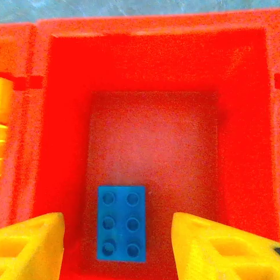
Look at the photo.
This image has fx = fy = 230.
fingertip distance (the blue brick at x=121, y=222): 6 centimeters.
